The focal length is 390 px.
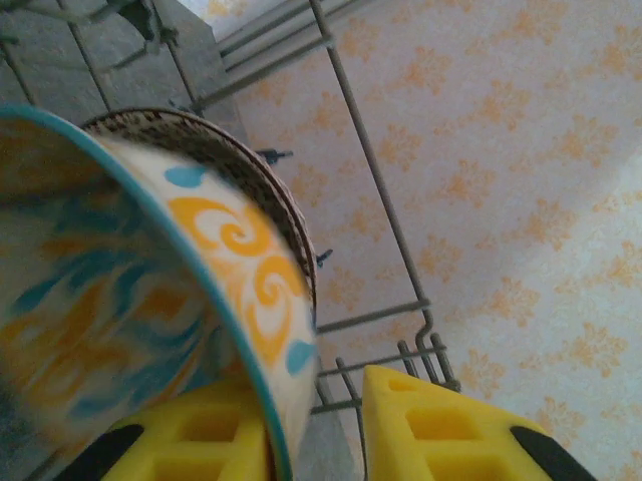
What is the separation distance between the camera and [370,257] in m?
0.490

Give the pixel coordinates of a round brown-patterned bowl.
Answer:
(202, 135)

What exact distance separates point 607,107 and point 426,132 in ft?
0.603

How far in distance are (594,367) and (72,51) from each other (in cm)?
55.3

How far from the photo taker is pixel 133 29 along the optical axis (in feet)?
1.067

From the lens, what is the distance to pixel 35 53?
0.747 feet

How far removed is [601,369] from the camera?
41.9 cm

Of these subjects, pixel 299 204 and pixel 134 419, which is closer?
pixel 134 419

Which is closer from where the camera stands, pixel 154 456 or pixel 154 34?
pixel 154 456

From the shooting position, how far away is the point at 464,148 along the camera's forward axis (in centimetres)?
45.0

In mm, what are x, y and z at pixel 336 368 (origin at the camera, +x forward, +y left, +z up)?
(506, -15, -169)

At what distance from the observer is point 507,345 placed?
0.446 m

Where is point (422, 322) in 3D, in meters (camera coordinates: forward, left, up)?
(0.474, -0.118, -0.103)

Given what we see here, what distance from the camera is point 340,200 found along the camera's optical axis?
19.61 inches

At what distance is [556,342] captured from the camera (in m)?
0.431

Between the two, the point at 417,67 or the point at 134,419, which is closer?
the point at 134,419

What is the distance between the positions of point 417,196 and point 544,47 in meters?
0.207

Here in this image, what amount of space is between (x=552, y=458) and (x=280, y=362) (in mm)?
43
